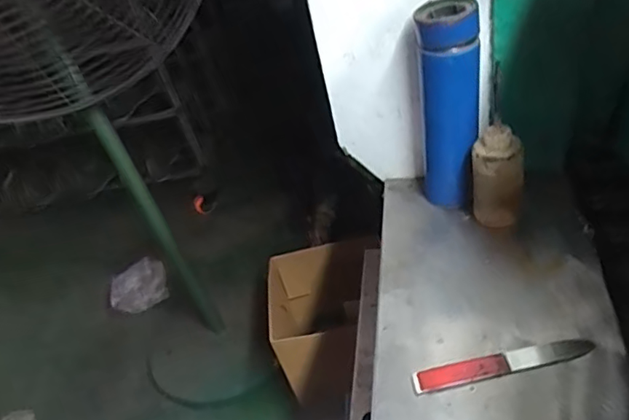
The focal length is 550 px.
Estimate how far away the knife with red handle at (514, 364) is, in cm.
50.4
